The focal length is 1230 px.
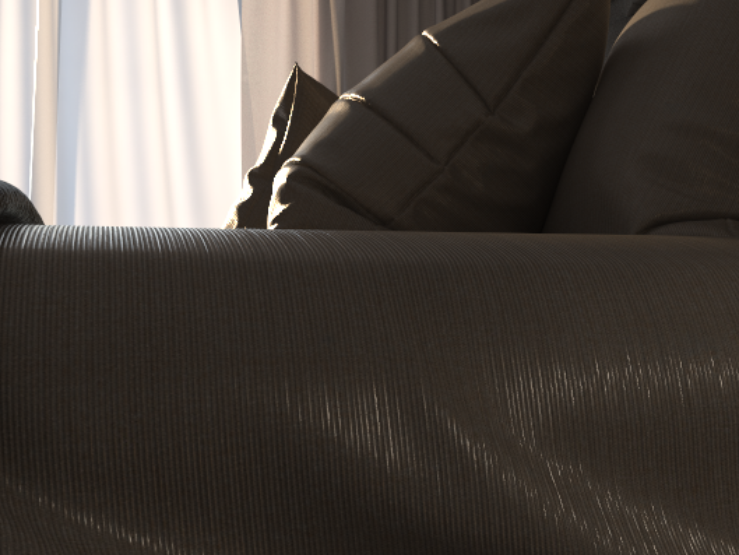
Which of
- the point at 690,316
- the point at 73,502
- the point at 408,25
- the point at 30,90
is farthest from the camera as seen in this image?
the point at 408,25

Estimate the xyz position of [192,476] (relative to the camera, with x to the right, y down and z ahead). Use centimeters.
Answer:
(-10, 12, 74)

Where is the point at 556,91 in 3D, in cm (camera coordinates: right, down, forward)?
(23, -23, 147)

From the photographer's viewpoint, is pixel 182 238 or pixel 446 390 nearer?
pixel 446 390

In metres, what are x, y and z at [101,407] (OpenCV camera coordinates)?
(-0.15, 0.07, 0.73)

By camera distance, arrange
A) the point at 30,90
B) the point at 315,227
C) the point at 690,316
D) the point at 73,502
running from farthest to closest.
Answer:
the point at 30,90, the point at 315,227, the point at 690,316, the point at 73,502

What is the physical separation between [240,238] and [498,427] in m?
0.23

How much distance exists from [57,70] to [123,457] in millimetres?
3576

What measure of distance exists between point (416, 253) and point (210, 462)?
207mm

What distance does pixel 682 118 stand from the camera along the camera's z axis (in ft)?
4.26

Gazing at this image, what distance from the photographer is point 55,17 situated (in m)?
4.14

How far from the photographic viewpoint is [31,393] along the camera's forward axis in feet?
2.40

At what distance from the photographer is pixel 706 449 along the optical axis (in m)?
0.79

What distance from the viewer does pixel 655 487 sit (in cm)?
78

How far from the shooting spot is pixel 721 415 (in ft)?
2.59

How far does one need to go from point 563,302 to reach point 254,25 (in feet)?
11.9

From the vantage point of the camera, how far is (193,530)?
0.74 metres

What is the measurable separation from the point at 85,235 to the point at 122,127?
3.40m

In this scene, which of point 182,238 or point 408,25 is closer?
point 182,238

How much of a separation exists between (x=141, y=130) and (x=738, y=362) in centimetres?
352

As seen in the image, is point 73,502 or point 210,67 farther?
point 210,67

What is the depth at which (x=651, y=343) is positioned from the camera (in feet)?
2.64

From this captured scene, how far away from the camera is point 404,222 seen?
146 centimetres
